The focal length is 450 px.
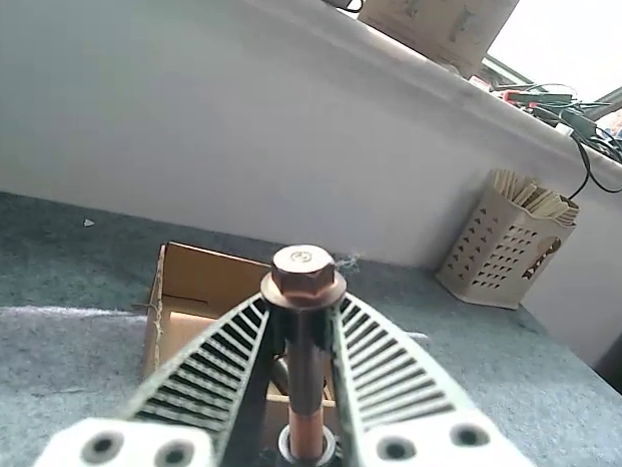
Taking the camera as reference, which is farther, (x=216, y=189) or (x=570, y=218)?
(x=570, y=218)

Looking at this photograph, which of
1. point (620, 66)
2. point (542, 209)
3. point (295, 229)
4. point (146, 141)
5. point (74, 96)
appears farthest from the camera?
point (620, 66)

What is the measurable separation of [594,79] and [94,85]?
110.3 centimetres

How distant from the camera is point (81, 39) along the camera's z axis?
37.9cm

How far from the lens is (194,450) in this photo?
72 mm

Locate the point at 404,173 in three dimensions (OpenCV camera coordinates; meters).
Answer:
(0.120, -0.077, 0.585)

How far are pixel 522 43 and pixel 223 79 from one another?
77.1 centimetres

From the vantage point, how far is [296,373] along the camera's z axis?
12.9 centimetres

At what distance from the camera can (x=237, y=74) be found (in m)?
0.440

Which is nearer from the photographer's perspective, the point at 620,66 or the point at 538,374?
the point at 538,374

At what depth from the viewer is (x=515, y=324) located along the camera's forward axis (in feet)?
2.230

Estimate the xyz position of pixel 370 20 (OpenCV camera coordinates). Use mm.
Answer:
(65, -233, 496)

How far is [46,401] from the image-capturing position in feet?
0.857

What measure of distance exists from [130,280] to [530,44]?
94.4 cm

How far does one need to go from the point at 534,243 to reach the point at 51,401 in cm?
60.8

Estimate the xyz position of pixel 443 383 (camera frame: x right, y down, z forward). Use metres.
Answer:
(0.026, 0.029, 0.089)

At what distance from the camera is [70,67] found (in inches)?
15.25

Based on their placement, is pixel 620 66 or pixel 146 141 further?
pixel 620 66

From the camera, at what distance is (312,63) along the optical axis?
45.9 centimetres

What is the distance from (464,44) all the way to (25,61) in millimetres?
456

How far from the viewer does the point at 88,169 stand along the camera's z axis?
44.0 centimetres

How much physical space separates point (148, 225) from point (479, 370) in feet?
1.300

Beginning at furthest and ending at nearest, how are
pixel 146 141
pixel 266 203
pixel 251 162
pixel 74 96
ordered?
pixel 266 203, pixel 251 162, pixel 146 141, pixel 74 96
